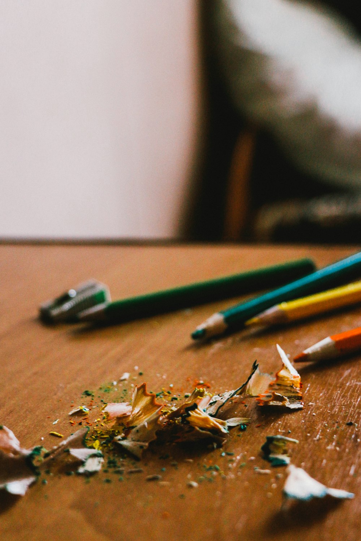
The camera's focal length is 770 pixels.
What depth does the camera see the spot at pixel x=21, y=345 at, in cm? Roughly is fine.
28 cm
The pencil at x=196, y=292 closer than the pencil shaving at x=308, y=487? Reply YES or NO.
NO
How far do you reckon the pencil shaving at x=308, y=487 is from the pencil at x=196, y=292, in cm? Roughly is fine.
12 cm
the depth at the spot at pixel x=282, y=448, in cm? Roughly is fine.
21 cm
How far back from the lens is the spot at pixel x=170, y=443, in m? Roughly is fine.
0.22 m
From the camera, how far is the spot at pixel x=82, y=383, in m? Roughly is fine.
0.25 m
